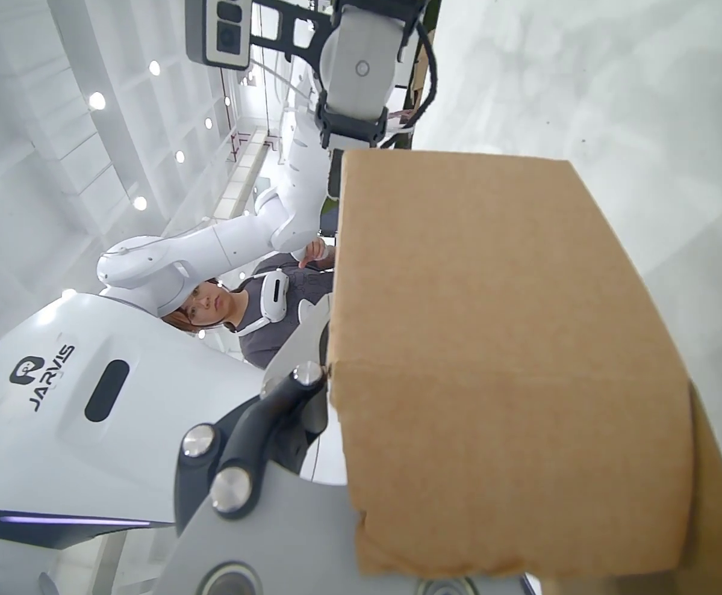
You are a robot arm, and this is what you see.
The distance from the camera to the spot at 99,495 is 26.2 centimeters.
Of the spot at 118,174 and the spot at 47,113, the camera is farther from the spot at 118,174.
Comparing the spot at 121,322 and the spot at 277,456, the more distant object is the spot at 121,322.
The camera is separated from the spot at 123,368 by 31.4 centimeters.
The segment joining the spot at 47,113 and the spot at 99,495 has a length of 526.2 centimeters.
